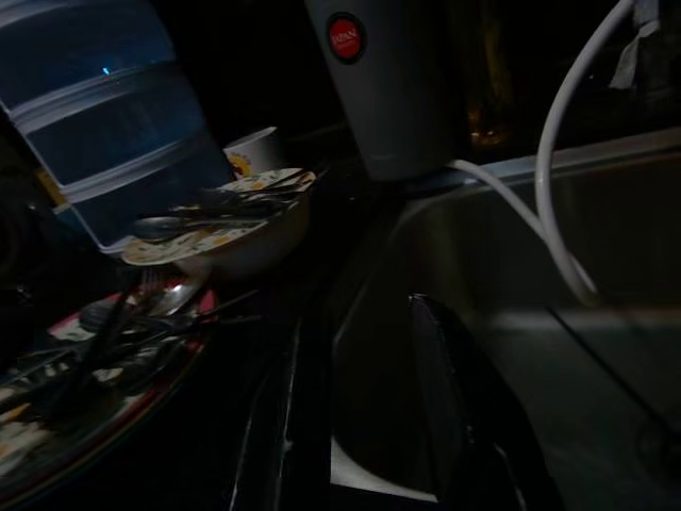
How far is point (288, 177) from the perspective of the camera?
42.0cm

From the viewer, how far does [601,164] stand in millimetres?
408

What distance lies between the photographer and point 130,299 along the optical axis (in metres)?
0.365

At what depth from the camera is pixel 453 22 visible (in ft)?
1.410

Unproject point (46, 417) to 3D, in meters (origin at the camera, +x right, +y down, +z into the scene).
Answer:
(-0.180, 0.106, 0.261)

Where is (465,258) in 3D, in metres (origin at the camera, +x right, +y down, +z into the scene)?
(0.141, 0.014, 0.477)

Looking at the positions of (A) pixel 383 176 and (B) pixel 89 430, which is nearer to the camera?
(B) pixel 89 430

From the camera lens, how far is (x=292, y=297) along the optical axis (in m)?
0.336

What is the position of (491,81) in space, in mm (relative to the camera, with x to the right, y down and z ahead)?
(160, -172, 449)

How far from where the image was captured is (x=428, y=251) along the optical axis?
46.6 cm

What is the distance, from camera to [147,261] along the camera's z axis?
358 millimetres

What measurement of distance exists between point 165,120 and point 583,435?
0.627m

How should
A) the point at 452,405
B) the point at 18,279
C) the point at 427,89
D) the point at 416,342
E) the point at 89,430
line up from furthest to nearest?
the point at 18,279 > the point at 427,89 > the point at 89,430 > the point at 416,342 > the point at 452,405

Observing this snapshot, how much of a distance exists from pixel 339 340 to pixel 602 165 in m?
0.305

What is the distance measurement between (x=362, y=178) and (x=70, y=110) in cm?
37.0

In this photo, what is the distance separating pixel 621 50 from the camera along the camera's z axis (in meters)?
0.444

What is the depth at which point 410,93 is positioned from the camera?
1.434 feet

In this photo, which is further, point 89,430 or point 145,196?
point 145,196

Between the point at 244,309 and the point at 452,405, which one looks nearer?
the point at 452,405

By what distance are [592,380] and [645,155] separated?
0.713ft

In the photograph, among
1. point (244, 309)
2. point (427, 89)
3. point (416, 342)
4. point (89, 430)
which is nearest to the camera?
point (416, 342)

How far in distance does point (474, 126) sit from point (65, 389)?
44.9cm

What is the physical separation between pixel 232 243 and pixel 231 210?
0.188ft
